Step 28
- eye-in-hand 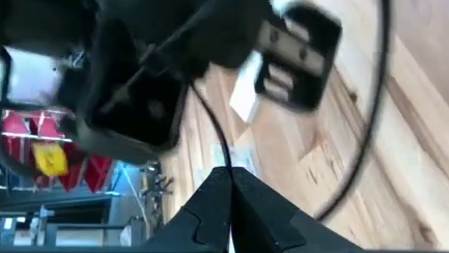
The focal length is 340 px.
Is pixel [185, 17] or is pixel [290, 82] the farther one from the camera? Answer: pixel [290, 82]
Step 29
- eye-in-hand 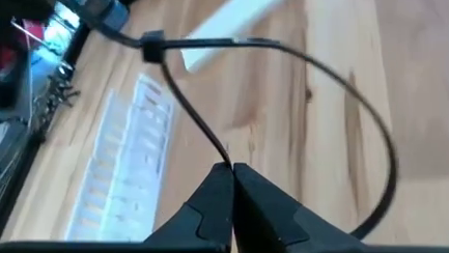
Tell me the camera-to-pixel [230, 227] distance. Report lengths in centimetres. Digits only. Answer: 6.8
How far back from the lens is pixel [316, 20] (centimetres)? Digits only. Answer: 28.3
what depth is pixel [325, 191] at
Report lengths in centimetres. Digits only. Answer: 20.7
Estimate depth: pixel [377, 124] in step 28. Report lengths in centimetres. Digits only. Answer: 24.9
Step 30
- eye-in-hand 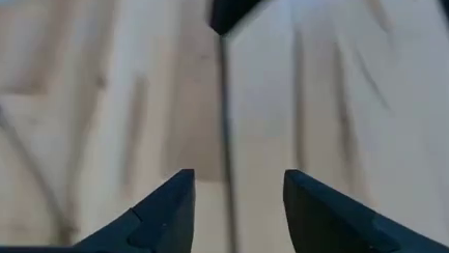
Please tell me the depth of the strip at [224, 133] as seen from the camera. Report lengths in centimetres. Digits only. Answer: 23.7
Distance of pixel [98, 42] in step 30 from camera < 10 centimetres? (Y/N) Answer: N
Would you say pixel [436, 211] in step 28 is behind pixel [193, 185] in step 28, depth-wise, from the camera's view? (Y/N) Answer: N
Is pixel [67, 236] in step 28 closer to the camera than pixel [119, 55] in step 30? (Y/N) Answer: N
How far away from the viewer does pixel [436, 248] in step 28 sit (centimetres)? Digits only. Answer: 20.3
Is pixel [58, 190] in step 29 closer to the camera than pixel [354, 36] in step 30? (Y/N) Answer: N
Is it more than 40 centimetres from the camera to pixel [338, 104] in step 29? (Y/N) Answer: N
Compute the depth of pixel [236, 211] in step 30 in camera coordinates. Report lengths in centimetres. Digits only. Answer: 21.3
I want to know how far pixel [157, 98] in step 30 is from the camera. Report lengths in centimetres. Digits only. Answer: 24.4
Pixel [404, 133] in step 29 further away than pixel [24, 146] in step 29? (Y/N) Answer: N
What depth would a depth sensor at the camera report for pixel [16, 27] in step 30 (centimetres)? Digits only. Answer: 26.2
